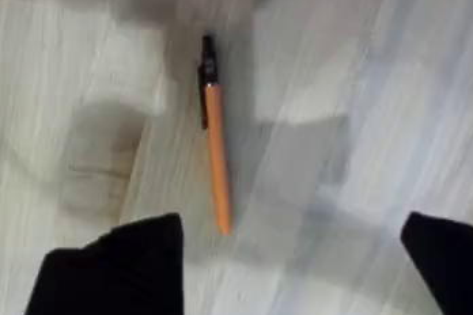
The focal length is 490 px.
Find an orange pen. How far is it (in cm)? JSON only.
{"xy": [207, 71], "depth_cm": 33.9}
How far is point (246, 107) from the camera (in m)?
0.358
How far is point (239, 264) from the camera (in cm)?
39.4
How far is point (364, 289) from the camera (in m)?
0.406
